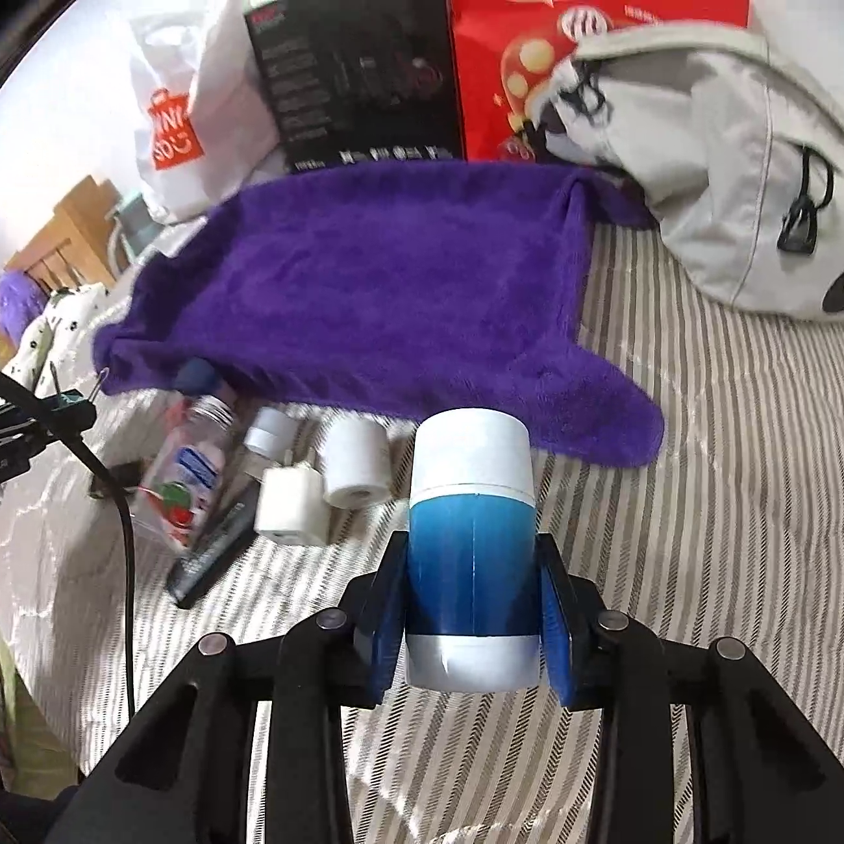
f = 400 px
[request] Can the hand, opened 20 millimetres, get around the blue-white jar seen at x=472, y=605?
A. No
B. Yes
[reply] A
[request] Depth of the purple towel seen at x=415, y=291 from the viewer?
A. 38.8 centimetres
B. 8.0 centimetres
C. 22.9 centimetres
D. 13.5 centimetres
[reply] C
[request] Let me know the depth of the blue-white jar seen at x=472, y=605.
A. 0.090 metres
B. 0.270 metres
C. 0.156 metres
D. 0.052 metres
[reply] A
